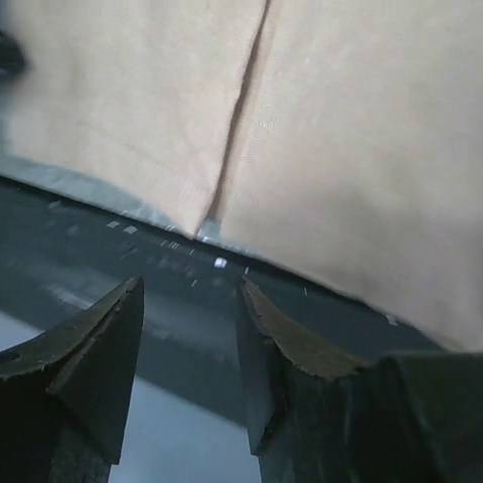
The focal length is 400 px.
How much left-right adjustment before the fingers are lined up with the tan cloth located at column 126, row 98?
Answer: 2.8 cm left
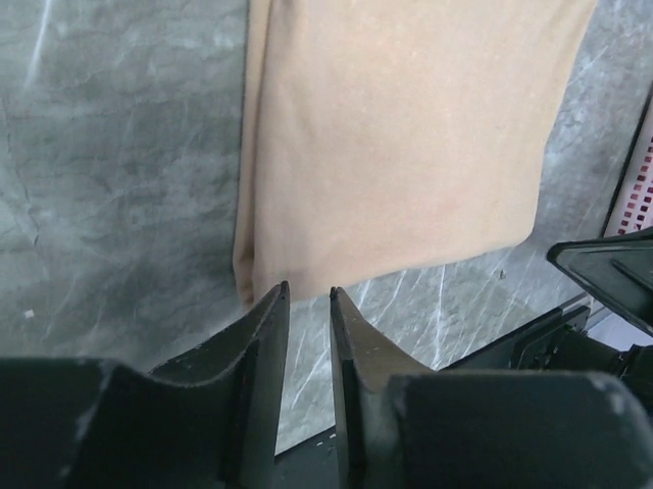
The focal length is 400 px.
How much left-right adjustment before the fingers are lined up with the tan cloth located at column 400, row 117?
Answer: 4.1 cm right
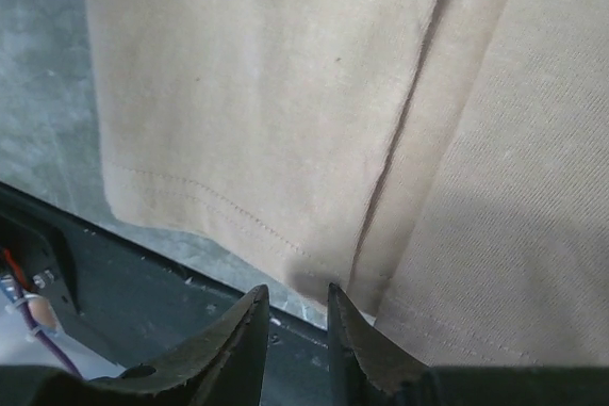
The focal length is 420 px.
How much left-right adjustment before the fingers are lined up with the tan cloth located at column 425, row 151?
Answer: 3.6 cm right
